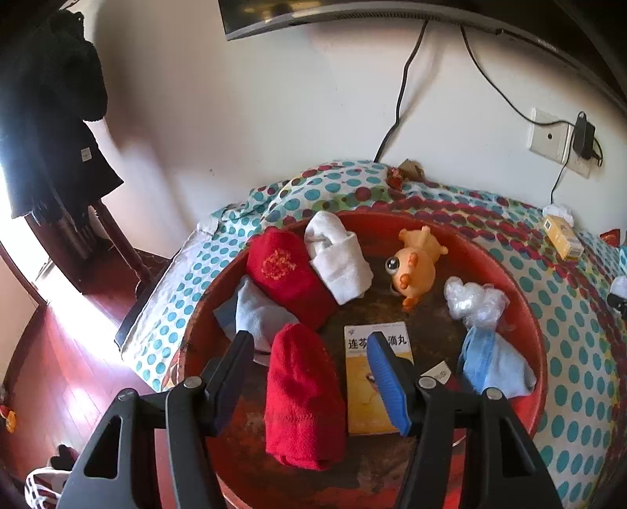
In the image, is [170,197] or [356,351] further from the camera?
[170,197]

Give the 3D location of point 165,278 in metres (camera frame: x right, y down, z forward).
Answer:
(-0.361, 0.020, 0.525)

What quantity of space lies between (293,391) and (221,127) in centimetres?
58.0

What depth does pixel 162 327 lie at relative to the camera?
1.398 ft

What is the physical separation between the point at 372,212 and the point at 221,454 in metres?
0.289

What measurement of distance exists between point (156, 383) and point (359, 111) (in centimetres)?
61.5

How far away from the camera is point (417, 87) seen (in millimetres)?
283

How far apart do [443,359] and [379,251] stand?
0.486 feet

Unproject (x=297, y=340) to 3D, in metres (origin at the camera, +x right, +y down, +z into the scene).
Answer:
(-0.008, 0.047, 0.156)

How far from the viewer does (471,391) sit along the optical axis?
138 millimetres

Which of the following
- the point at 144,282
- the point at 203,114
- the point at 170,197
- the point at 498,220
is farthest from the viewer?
the point at 144,282

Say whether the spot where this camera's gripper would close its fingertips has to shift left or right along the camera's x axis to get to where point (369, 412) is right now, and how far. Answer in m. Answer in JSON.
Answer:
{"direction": "right", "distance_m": 0.041}

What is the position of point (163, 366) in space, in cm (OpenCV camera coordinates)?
(-27.1, 17.8, 36.2)

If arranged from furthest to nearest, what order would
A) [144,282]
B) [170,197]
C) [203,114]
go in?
[144,282] → [170,197] → [203,114]

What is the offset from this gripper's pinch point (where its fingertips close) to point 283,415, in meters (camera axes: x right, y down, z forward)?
(-0.016, 0.054, -0.003)

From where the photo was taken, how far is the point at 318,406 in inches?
4.99

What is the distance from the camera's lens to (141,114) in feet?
1.669

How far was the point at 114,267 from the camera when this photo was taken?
1.401 m

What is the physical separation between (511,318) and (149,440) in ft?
0.924

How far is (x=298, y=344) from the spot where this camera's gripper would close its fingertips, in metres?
0.029

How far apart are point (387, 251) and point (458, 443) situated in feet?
0.739

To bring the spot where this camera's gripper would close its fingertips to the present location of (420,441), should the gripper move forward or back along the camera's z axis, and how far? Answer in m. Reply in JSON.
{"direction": "back", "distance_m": 0.083}

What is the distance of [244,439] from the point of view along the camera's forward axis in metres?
0.155

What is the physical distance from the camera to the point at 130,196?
880 mm

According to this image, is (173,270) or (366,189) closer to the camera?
(366,189)

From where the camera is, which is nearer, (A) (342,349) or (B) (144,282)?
(A) (342,349)

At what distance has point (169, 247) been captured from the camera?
105.6 centimetres
